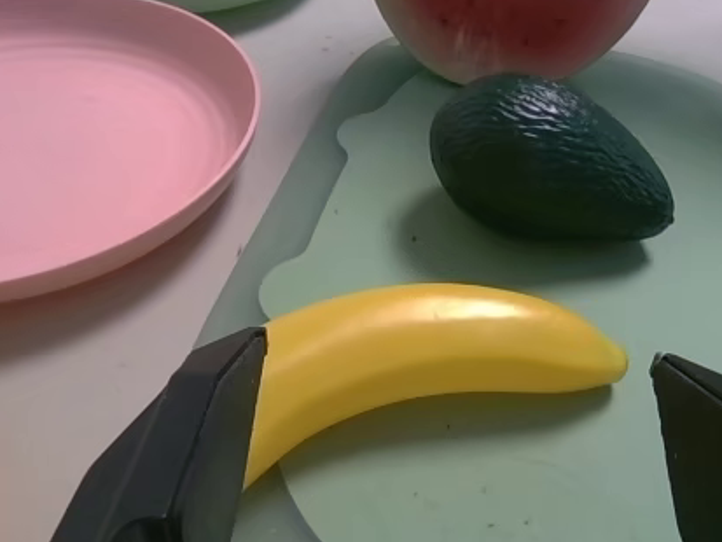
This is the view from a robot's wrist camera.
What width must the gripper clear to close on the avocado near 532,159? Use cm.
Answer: I'd say 5.7 centimetres.
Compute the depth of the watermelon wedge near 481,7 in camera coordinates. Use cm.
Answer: Roughly 31.1 centimetres.
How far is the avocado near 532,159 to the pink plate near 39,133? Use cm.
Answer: They're about 21.0 centimetres apart.
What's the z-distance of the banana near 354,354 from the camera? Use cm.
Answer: Close to 19.9 centimetres.
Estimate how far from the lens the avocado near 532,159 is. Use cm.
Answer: It's about 24.3 centimetres away.
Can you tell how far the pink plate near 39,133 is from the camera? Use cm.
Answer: Around 29.6 centimetres.
